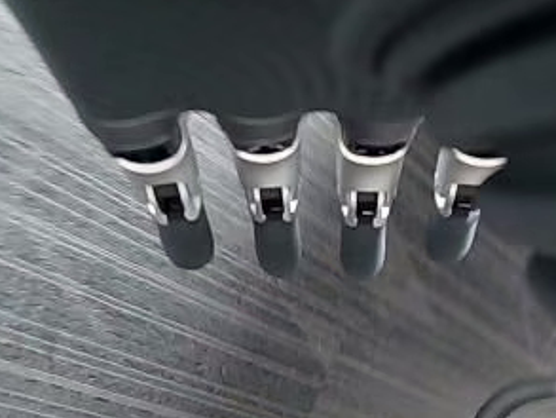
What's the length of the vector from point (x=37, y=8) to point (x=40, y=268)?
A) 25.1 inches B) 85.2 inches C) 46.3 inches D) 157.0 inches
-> A
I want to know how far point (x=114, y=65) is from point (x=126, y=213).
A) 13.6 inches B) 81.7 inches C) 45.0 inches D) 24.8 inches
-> D
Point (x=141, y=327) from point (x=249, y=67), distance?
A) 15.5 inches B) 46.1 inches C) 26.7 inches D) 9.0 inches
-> C
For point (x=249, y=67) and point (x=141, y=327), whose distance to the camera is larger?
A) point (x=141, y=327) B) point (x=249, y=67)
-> A
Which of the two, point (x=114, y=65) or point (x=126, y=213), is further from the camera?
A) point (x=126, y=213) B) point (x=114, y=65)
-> A
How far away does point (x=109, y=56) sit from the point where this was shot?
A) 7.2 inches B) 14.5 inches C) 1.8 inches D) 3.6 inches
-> D
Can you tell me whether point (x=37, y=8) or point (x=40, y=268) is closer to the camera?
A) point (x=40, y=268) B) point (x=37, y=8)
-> B
